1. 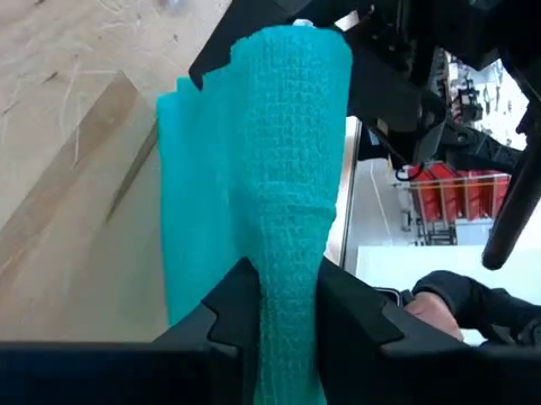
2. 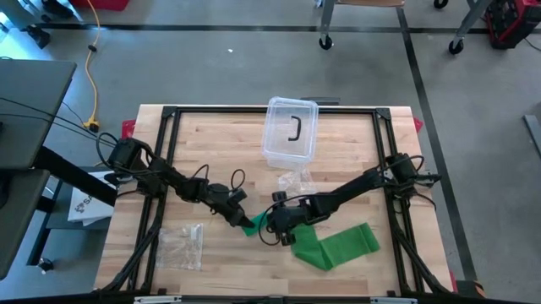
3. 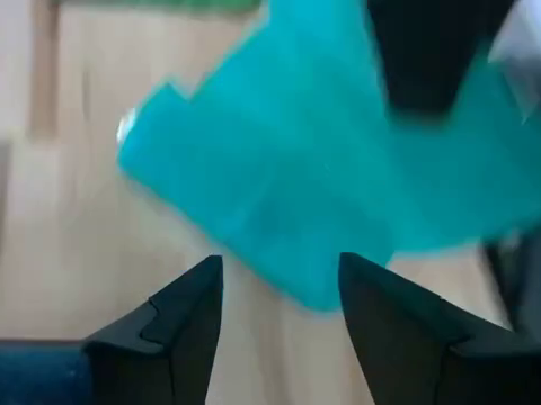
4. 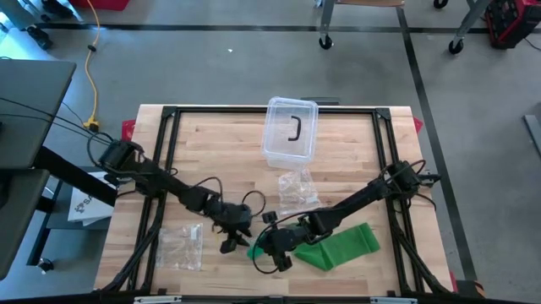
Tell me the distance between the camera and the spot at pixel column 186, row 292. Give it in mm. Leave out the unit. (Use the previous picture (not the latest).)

76

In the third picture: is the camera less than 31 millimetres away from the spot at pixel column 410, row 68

No.

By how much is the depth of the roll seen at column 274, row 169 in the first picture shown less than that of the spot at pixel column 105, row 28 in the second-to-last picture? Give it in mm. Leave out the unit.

63

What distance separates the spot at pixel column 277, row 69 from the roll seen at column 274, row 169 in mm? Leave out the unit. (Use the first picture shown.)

24

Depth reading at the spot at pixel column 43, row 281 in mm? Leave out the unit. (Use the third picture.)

110

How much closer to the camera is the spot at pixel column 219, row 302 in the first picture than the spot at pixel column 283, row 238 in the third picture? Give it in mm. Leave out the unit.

84

